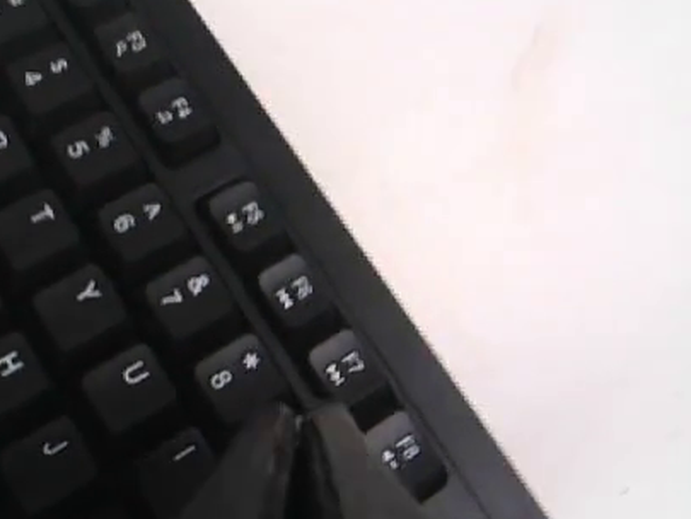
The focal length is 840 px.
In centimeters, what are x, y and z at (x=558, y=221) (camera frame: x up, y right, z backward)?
(1.0, 5.5, -22.4)

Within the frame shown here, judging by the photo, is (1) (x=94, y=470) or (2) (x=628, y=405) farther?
(2) (x=628, y=405)

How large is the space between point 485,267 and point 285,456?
12.6cm

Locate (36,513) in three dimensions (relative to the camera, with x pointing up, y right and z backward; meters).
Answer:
(-0.045, -0.055, -0.148)

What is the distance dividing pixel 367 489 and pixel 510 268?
13.4cm

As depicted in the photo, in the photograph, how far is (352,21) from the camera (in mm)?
232

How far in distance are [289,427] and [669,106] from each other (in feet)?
0.60

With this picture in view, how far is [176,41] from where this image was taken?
0.620 feet

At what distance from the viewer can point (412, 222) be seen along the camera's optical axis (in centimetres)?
21.4

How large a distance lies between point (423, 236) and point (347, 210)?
20mm

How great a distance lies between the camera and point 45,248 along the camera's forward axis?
164mm

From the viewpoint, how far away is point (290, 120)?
0.712ft

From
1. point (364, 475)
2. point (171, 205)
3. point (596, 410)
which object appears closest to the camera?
point (364, 475)

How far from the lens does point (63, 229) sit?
16.6 cm

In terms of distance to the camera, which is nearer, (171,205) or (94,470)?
(94,470)

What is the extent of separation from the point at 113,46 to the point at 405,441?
4.11 inches

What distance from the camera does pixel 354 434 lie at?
10.2cm

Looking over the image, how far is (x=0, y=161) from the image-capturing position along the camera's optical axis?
168 millimetres

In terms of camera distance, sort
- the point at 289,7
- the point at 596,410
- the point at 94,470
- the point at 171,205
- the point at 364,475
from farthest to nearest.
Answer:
the point at 289,7
the point at 596,410
the point at 171,205
the point at 94,470
the point at 364,475

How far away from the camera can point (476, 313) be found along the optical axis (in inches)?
8.23

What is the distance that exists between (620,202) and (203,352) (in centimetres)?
12.4

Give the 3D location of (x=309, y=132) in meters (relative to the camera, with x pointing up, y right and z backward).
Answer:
(0.033, -0.009, -0.217)

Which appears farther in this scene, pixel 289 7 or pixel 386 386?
pixel 289 7
